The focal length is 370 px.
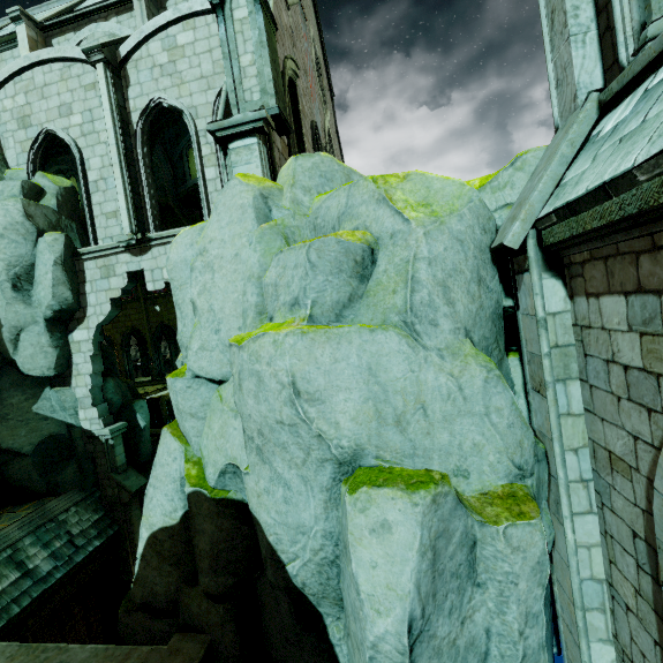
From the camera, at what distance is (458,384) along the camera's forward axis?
14.1ft

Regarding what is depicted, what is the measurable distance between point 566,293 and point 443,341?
4.82 feet

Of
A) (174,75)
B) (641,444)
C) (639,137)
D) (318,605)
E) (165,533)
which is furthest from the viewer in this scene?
(174,75)

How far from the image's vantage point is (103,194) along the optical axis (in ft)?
42.4

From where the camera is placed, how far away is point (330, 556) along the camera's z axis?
14.7 ft

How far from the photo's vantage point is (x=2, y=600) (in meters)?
9.75

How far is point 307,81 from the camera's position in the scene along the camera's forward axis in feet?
47.7

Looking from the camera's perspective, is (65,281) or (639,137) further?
(65,281)

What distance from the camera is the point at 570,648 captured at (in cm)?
501

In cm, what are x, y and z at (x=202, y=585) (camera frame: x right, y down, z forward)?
(-221, 431, 633)

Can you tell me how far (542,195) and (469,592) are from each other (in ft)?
14.0

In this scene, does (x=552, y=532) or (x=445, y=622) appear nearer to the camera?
(x=445, y=622)

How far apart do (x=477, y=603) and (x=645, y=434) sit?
7.52ft

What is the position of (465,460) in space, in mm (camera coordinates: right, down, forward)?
(1508, 1457, 4246)

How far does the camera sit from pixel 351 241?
4.61 meters

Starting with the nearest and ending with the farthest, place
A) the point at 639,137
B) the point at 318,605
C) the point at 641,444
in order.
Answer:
the point at 639,137, the point at 641,444, the point at 318,605

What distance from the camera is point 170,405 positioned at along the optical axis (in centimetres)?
2198

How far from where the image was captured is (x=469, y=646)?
373 centimetres

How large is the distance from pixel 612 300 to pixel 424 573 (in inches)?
119

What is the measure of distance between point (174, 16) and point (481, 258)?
13885 millimetres

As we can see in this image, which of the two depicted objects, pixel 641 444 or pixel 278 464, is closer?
pixel 641 444

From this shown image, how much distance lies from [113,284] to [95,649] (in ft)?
34.0

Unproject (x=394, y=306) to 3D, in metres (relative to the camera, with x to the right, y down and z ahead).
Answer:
(0.76, -0.31, 4.48)
